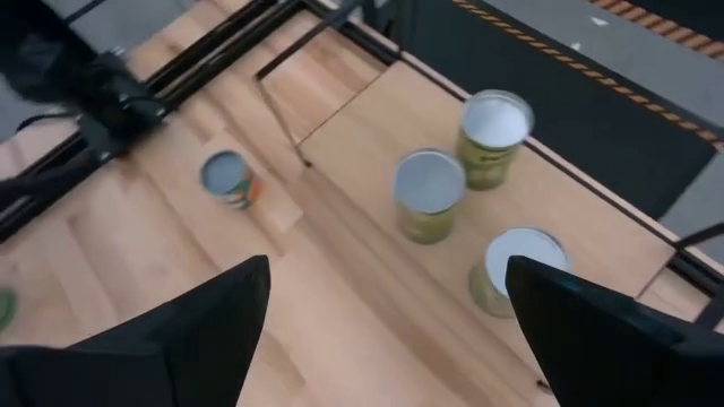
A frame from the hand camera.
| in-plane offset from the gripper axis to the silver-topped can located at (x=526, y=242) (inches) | 5.1 to the right, 3.3 down |
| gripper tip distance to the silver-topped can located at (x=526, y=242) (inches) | 9.6 |
